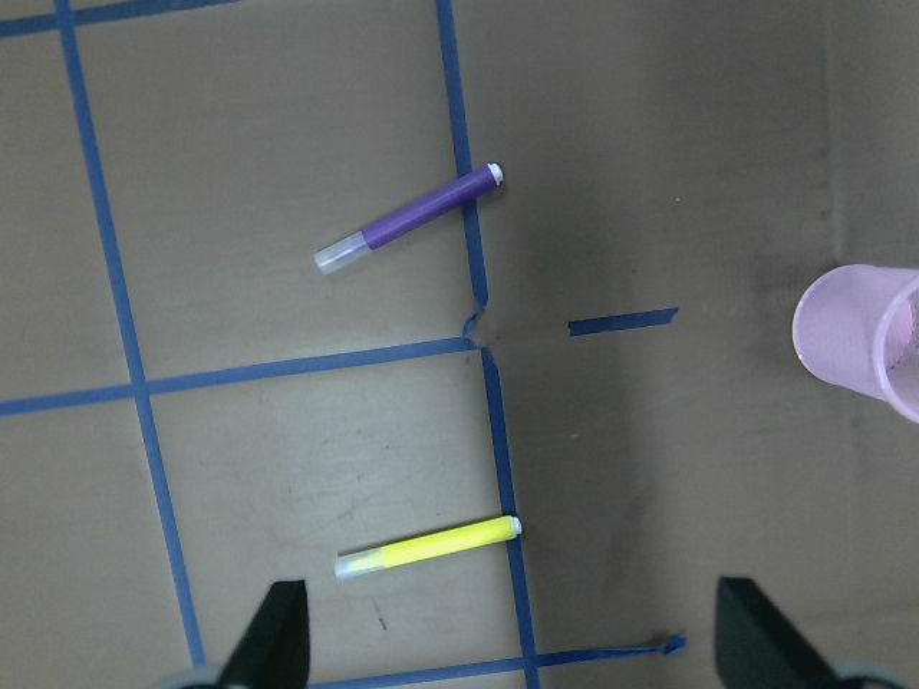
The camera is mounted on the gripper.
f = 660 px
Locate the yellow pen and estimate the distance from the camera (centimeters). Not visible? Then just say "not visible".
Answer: (428, 546), 46.3 cm
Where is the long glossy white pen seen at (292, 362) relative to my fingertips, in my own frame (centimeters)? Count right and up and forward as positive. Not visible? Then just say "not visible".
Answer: not visible
